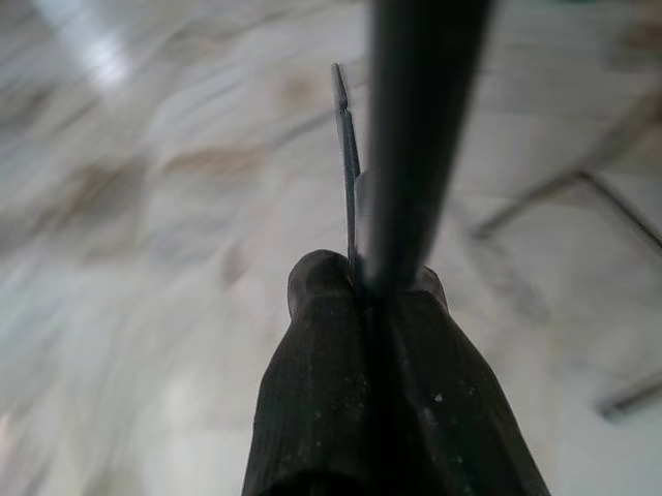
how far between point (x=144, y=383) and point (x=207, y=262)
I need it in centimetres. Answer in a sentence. The distance of point (x=144, y=383) from point (x=207, y=262) is about 26.3 centimetres.
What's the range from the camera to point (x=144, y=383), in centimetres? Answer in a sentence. From the viewpoint of this photo, point (x=144, y=383) is 78.6 centimetres away.
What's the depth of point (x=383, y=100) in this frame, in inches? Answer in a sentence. From the viewpoint of this photo, point (x=383, y=100) is 2.5 inches away.
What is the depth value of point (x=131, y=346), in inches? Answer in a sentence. Point (x=131, y=346) appears at a camera distance of 32.1 inches.
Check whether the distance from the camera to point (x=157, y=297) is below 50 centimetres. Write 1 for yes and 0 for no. 0
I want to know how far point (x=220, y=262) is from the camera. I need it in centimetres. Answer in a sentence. Looking through the camera, point (x=220, y=262) is about 88.6 centimetres away.
